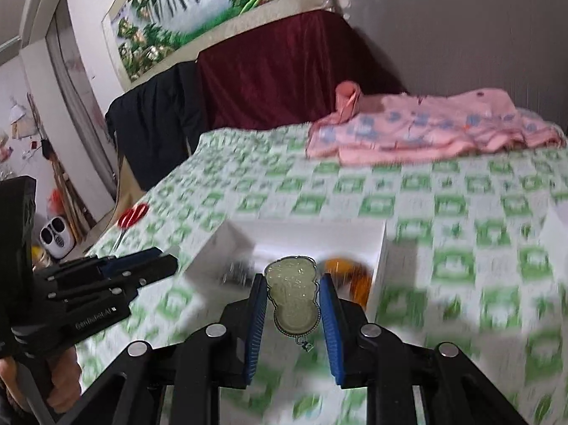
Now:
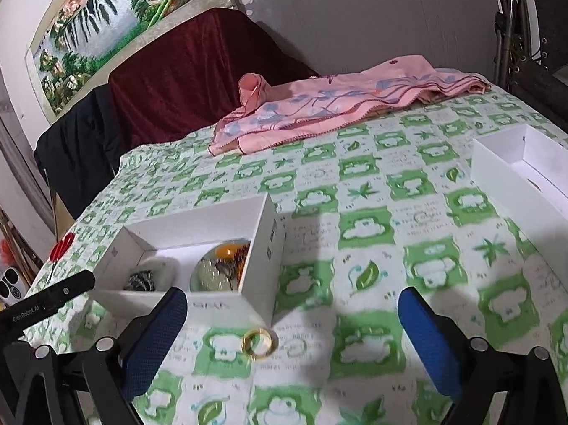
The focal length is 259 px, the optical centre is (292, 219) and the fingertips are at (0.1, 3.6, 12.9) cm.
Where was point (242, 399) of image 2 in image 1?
[339, 396]
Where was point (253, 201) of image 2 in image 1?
[371, 227]
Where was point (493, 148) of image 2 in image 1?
[561, 216]
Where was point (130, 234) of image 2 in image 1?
[230, 228]
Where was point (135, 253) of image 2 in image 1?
[231, 246]
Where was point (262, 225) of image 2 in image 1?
[381, 253]
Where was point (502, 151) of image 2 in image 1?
out of view
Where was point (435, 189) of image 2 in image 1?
[511, 243]
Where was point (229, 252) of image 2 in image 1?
[338, 266]
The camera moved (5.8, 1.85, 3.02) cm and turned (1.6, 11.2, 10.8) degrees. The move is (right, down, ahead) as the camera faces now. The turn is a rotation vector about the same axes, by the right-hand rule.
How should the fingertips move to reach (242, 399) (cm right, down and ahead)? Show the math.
In image 1: (339, 396)
Lens distortion: too large to triangulate
Estimated depth ≈ 12.6 cm
Right of the camera ≈ -3.0 cm
Down from the camera ≈ 10.9 cm
Offset = (right, down, depth) - fingertips = (-3.0, 10.9, 12.6) - (0.1, 3.6, 12.9) = (-3.1, 7.3, -0.3) cm
Between the fingers? no
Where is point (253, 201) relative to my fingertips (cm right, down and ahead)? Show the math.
In image 1: (371, 227)
Lens distortion: small
Corrected for the turn = (371, 227) rotated by (-1.6, -11.2, -10.8) degrees = (319, 224)
Parallax in x = 319 - 253 = 66 px
Pixels from centre = 319 - 292 = 27 px
Depth = (focal length × move right - pixels from centre × move ahead) / parallax = (259 × 5.8 - 27 × 3.02) / 66 = (1502.2 - 81.54) / 66 = 1420.66 / 66 = 21.5 cm
Right of the camera = (x - centre x) × depth / focal length = (253 - 292) × 21.5 / 259 = -3.2 cm
Down from the camera = (y - centre y) × depth / focal length = (201 - 219) × 21.5 / 259 = -1.5 cm
Offset = (right, down, depth) - fingertips = (-3.2, -1.5, 21.5) - (0.1, 3.6, 12.9) = (-3.3, -5.1, 8.6) cm
Between the fingers? no
